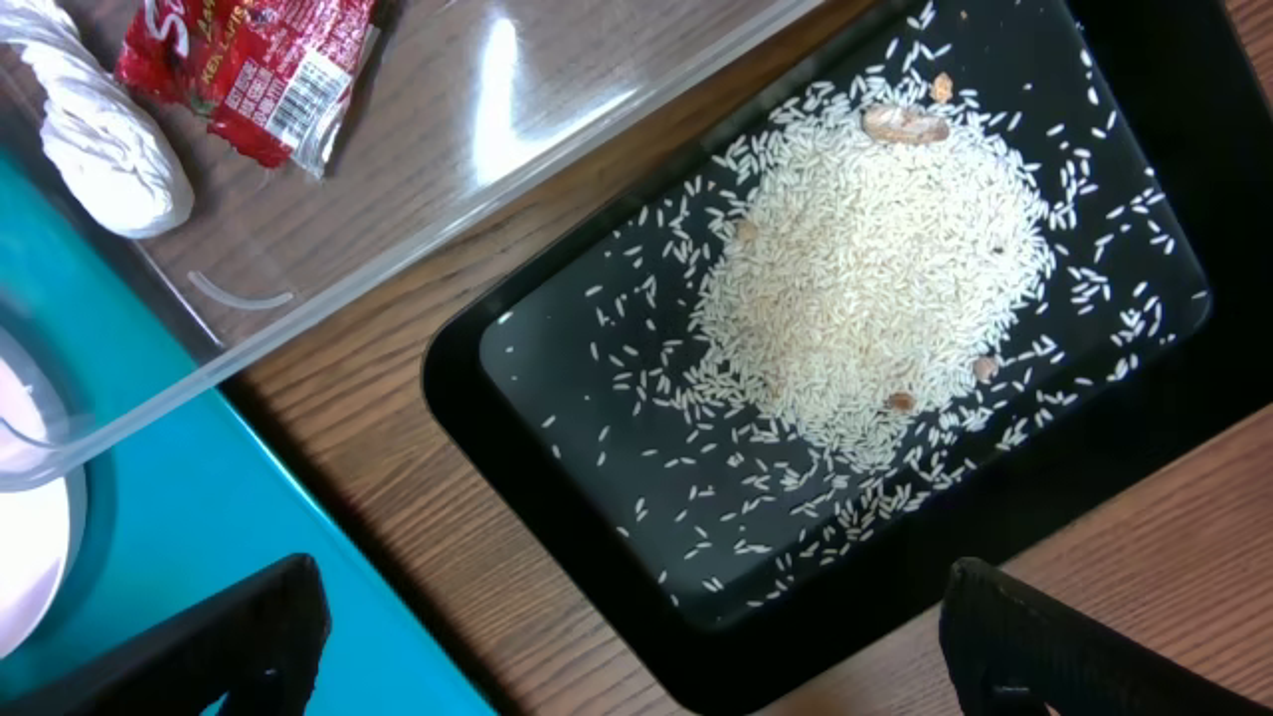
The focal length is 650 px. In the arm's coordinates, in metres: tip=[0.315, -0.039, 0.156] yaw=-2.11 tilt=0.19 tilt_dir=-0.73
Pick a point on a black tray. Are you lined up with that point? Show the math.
Black tray: at (709, 643)
Going straight down, the gripper lands at: (617, 346)
Gap right in the picture ≈ 0.039 m
Gap up in the picture ≈ -0.130 m
Picture right, in the arm's axes = (cos(yaw), sin(yaw)) = (cos(-2.11), sin(-2.11)) = (-0.513, -0.858)
Picture up, in the arm's axes = (-sin(yaw), cos(yaw)) = (0.858, -0.513)
Move = gap right × picture right + gap up × picture up = 0.039 × (-0.513, -0.858) + (-0.130) × (0.858, -0.513) = (-0.132, 0.033) m
Target = tip + move = (0.315, -0.039) + (-0.132, 0.033) = (0.183, -0.006) m
Distance to move = √((-0.132)² + 0.033²) = 0.136 m
Lined up (within 0.02 m)? 0.136 ≥ 0.02, so no
